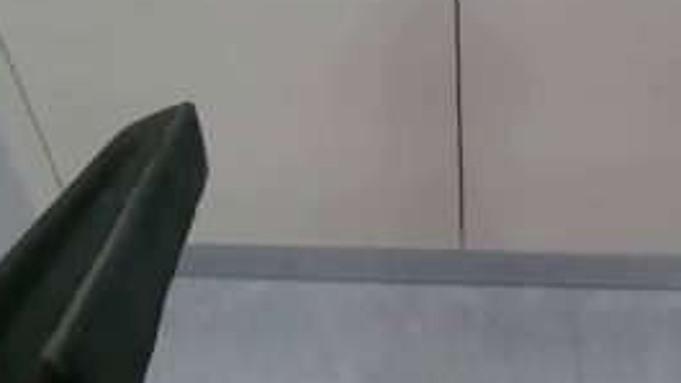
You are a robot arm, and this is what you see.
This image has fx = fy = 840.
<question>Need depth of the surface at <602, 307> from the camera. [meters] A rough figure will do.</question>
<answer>0.94</answer>
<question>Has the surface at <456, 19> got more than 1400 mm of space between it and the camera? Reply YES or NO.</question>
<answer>NO</answer>
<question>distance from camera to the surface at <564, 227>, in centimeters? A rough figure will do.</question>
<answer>86</answer>
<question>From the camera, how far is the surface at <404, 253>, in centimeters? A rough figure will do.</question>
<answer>97</answer>
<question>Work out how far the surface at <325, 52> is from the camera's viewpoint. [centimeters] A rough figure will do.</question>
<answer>75</answer>
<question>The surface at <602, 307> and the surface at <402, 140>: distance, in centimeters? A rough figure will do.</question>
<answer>33</answer>
